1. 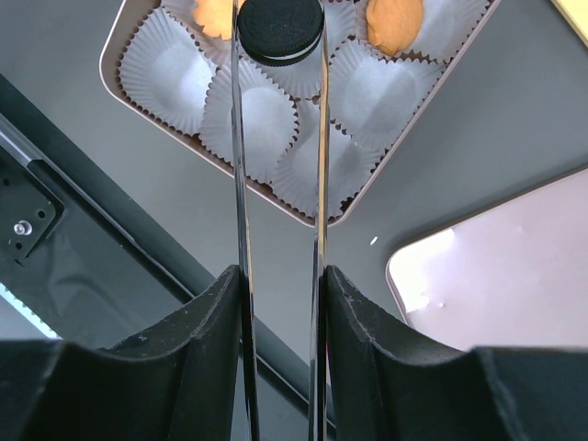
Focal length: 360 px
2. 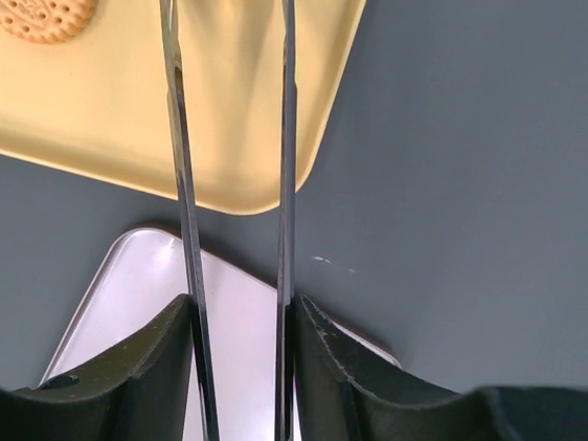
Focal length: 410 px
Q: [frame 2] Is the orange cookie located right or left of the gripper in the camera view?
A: Left.
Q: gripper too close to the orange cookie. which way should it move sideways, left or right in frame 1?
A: Left.
